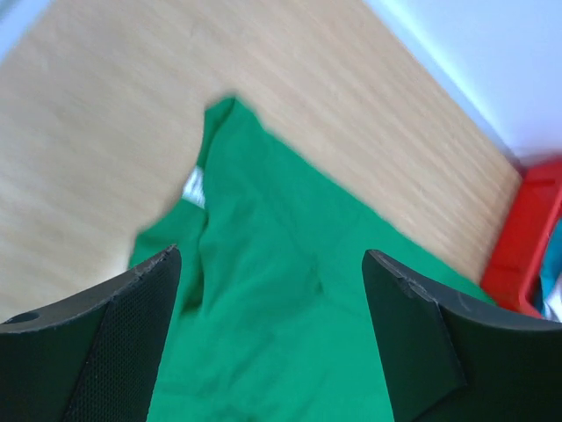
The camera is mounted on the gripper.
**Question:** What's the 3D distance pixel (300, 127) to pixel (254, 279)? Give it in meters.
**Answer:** Straight line: 0.193m.

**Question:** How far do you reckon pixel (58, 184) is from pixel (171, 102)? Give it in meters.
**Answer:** ~0.135m

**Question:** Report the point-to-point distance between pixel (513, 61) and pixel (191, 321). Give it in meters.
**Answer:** About 0.548m apart.

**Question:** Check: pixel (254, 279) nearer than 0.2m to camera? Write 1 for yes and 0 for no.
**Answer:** 0

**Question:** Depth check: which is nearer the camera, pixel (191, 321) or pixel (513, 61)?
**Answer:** I'd say pixel (191, 321).

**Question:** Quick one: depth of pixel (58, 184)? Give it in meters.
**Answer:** Estimated at 0.316m.

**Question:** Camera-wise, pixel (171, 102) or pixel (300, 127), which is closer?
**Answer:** Pixel (171, 102) is closer.

